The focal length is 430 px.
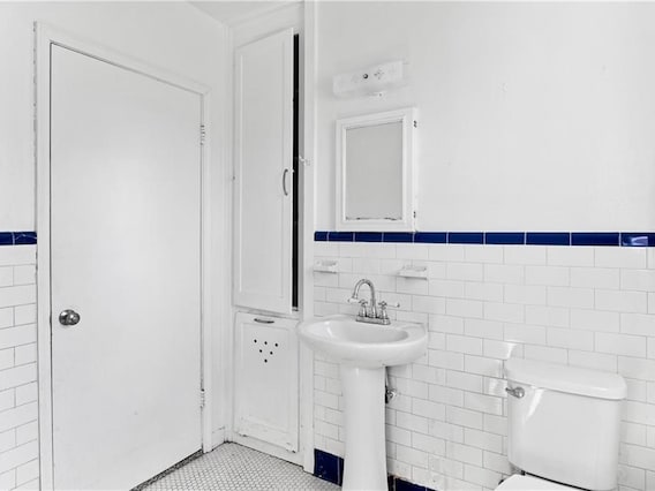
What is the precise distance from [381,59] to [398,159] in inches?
20.4

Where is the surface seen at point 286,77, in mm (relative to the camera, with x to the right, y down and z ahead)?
(-229, -939, 2385)

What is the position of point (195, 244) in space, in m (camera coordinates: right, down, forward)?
(-0.77, 0.00, 2.50)

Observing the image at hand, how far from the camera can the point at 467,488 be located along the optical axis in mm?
1863

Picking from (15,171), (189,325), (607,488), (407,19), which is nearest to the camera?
(607,488)

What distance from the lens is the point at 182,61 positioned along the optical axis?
2.41 metres

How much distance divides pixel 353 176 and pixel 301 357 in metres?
1.04

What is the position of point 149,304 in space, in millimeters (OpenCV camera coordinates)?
(-932, 311, 2241)

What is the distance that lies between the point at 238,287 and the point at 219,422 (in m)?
0.84

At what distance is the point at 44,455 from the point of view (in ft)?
5.87

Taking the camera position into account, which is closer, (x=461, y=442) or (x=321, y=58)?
(x=461, y=442)

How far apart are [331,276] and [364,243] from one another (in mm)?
263

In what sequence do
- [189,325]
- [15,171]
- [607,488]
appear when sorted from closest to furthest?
1. [607,488]
2. [15,171]
3. [189,325]

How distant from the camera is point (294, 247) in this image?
2453mm

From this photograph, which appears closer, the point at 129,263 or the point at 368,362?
the point at 368,362

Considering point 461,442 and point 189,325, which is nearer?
point 461,442

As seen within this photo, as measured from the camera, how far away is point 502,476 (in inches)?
70.0

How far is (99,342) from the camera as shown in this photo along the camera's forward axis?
6.61 feet

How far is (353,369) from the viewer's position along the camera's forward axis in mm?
1895

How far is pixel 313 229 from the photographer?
231 cm

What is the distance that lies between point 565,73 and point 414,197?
2.50ft

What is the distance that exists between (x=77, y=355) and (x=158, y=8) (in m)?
1.80

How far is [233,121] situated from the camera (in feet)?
8.67
